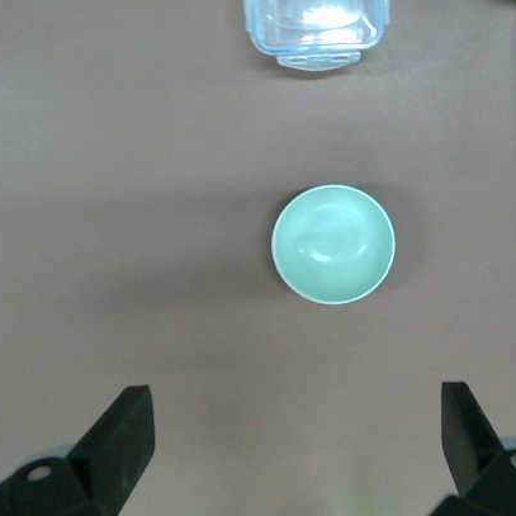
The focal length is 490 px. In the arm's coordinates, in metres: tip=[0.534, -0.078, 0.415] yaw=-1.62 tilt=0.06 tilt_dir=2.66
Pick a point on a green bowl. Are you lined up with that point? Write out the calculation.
Green bowl: at (332, 246)
Spot straight below the gripper: (326, 204)
Error right in the image ≈ 0.007 m
Error up in the image ≈ -0.052 m
Image right, in the arm's axes = (cos(yaw), sin(yaw)) = (cos(-1.62), sin(-1.62)) = (-0.049, -0.999)
Image up, in the arm's axes = (-sin(yaw), cos(yaw)) = (0.999, -0.049)
Move = error right * image right + error up * image up = 0.007 * (-0.049, -0.999) + (-0.052) * (0.999, -0.049) = (-0.052, -0.004) m
New position = tip + move = (0.534, -0.078) + (-0.052, -0.004) = (0.482, -0.082) m
Length of the move = sqrt((-0.052)^2 + (-0.004)^2) = 0.052 m
Lined up (within 0.02 m)? 0.052 >= 0.02, so no
